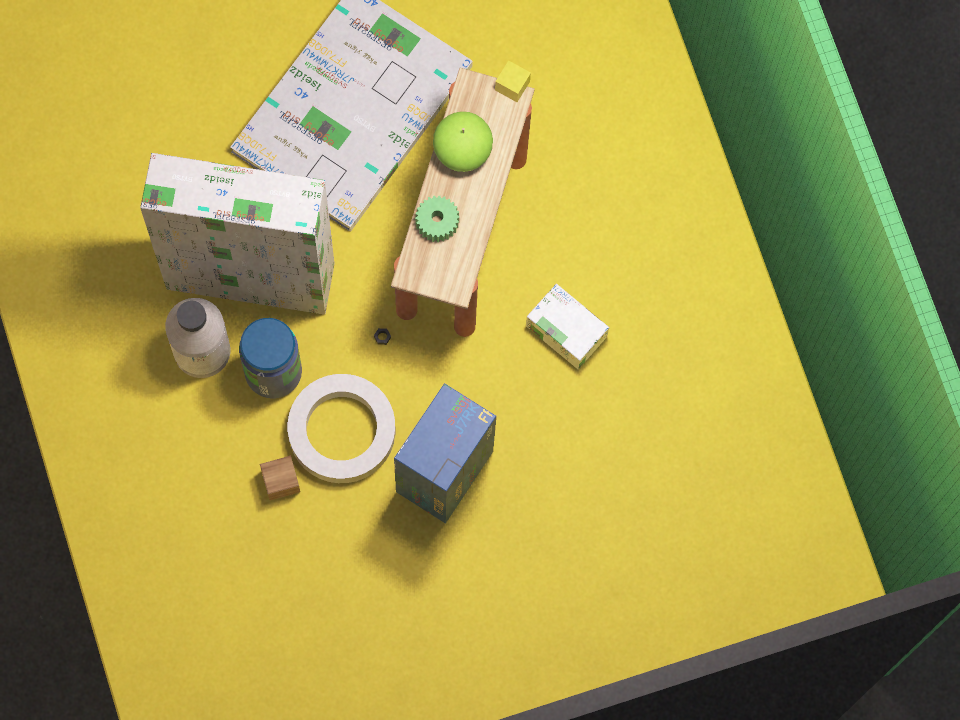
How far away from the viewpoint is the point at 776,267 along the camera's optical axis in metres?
3.391

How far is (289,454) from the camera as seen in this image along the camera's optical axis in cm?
301.4

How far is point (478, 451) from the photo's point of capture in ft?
9.498

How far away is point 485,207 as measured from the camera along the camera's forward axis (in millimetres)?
2915

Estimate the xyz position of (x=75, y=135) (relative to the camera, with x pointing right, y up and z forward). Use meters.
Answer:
(-0.446, 0.248, 3.103)

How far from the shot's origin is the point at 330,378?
3012 mm

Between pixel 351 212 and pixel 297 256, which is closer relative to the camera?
pixel 297 256

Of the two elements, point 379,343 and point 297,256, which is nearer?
point 297,256

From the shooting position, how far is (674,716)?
2.875 meters

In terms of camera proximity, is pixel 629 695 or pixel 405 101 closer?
pixel 629 695

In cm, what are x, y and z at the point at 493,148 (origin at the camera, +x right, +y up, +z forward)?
(1.4, 22.0, 293.2)

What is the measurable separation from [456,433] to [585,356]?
227mm

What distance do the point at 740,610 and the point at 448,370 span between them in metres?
0.405

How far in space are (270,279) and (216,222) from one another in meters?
0.179

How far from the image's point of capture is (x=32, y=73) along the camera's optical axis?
10.239ft

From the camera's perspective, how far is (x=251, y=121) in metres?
3.092

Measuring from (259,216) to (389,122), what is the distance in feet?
1.168
